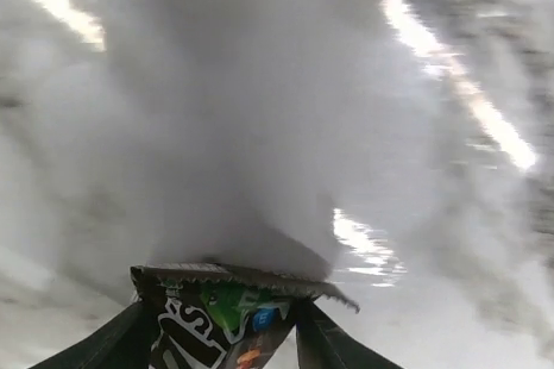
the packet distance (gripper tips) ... 20 millimeters
